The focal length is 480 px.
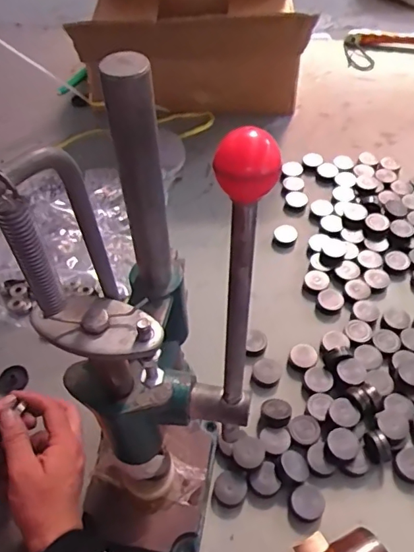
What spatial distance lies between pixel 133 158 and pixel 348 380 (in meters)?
0.364

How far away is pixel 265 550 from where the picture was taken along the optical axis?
1.471 ft

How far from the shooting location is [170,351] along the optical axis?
1.414ft

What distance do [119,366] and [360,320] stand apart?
1.284 feet

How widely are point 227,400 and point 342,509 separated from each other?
0.726 ft

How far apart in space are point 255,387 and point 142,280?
0.241 metres

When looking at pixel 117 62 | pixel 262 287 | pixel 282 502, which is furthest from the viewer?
pixel 262 287

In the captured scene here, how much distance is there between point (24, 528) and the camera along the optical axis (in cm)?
39.6

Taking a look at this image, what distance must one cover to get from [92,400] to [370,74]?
0.907 metres

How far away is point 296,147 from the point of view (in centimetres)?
82.5

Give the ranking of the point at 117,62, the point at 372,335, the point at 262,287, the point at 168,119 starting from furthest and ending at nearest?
1. the point at 168,119
2. the point at 262,287
3. the point at 372,335
4. the point at 117,62

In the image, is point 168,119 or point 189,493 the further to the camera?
point 168,119

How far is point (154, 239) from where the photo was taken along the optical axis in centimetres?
35.1

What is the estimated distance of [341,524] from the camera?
461mm

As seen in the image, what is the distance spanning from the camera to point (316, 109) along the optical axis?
0.897 m

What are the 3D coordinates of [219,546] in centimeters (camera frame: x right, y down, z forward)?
(1.2, 26.0, 45.1)

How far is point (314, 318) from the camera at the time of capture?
2.023 ft

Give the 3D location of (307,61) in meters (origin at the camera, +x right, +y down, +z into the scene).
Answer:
(0.202, -0.431, 1.001)

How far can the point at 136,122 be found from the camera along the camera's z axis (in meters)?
0.277

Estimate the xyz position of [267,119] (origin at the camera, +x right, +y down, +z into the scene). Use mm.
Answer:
(108, -279, 881)

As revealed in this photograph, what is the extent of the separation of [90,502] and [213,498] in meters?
0.121

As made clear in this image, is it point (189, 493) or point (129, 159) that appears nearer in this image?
point (129, 159)

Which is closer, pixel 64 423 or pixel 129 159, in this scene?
pixel 129 159
